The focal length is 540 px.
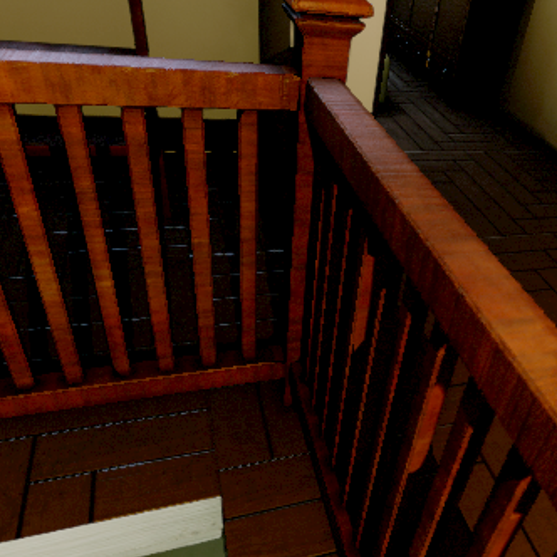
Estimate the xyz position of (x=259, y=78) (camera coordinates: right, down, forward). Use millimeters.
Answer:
(-27, -371, 1036)

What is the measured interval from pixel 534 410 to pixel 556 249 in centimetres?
226

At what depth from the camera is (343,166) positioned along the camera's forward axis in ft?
2.82

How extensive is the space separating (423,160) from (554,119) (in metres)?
1.09

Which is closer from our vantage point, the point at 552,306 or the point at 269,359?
the point at 269,359

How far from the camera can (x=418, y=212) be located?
2.06 feet

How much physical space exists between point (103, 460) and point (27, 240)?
60 centimetres

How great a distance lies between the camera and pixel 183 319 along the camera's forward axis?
1.89 m

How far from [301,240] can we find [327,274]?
0.58 feet

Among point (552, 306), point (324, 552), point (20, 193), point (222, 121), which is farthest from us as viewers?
point (222, 121)

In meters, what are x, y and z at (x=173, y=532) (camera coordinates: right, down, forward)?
(-0.25, 0.64, 1.40)

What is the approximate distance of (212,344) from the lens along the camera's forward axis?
1.43 m

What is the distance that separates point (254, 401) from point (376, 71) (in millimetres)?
1381

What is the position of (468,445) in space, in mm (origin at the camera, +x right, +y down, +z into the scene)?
(213, 187, 566)

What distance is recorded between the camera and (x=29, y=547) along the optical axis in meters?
1.31

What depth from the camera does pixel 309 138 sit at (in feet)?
3.64

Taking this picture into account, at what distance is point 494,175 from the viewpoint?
118 inches

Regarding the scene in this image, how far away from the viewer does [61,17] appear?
256 centimetres

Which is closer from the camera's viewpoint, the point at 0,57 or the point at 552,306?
the point at 0,57

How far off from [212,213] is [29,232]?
134 cm

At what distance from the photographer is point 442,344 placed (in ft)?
1.98

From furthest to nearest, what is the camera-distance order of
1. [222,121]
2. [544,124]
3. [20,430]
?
[544,124]
[222,121]
[20,430]

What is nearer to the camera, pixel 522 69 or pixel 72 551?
pixel 72 551
